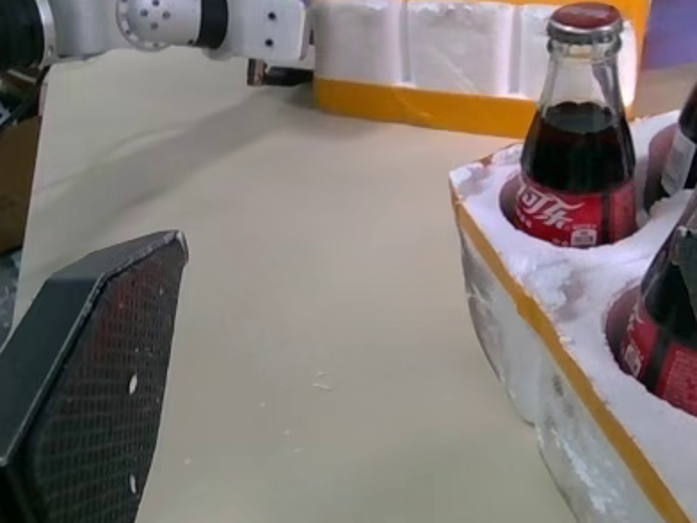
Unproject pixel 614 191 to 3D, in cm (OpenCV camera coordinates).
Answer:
(11.1, -3.0, 29.6)

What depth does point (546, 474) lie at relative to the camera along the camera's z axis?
31.7cm

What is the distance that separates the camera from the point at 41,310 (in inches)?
2.78

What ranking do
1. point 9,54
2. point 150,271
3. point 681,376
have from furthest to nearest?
point 9,54 → point 681,376 → point 150,271

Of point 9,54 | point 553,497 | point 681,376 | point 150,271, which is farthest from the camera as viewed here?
point 9,54

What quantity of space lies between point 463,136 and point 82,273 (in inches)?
19.11

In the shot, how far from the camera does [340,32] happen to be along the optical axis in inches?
20.62

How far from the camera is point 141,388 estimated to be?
82mm

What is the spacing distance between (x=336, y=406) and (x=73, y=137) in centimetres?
38.9

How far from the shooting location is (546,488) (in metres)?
0.312

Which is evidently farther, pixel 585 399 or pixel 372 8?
pixel 372 8

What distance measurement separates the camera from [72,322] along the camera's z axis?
2.66 inches

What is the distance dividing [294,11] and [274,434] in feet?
1.072

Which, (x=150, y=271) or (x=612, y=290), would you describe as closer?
(x=150, y=271)

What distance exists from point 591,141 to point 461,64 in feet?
0.785

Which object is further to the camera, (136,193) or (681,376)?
(136,193)

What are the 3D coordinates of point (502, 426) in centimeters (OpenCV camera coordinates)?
(7.2, 7.7, 33.7)

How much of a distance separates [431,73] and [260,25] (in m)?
0.136

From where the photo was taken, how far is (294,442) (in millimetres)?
347

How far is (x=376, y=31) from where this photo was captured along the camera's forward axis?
0.512 metres

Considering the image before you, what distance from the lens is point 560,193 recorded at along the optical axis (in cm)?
29.3

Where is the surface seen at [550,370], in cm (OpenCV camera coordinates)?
(7.7, 4.1, 27.3)

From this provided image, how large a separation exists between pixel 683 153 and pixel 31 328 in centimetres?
31.0
